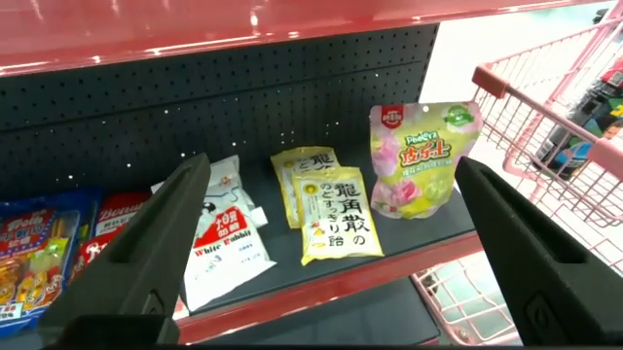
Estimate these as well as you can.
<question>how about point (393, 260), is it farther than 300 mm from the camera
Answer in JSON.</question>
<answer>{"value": true}</answer>
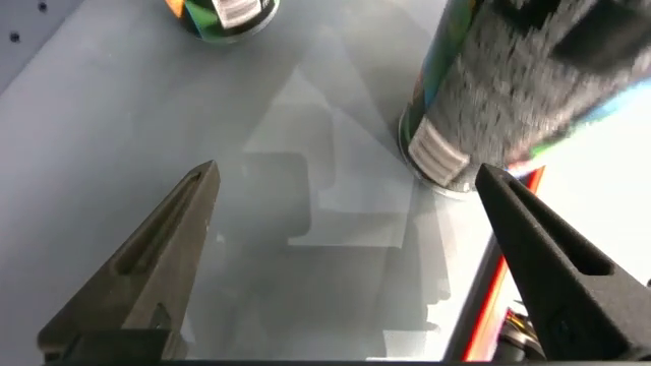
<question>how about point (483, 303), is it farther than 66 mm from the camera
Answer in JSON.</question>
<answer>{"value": true}</answer>
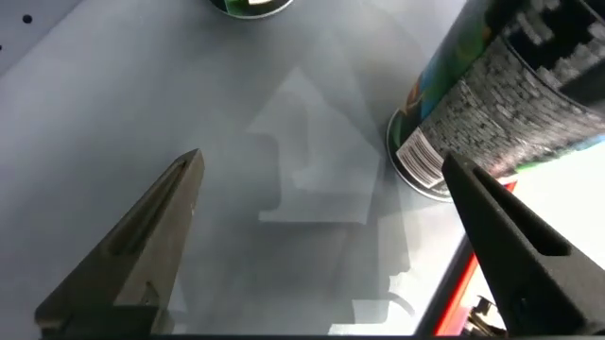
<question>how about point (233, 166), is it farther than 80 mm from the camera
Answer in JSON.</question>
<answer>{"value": true}</answer>
